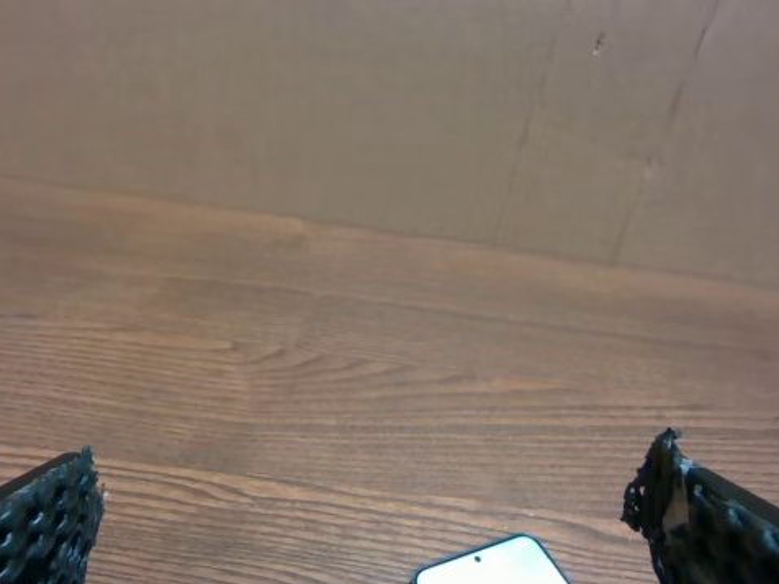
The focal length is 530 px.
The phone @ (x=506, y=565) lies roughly 20.9 cm from the fingertips.
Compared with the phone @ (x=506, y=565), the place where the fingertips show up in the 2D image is higher.
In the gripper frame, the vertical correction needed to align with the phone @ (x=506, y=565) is 16.3 cm down.
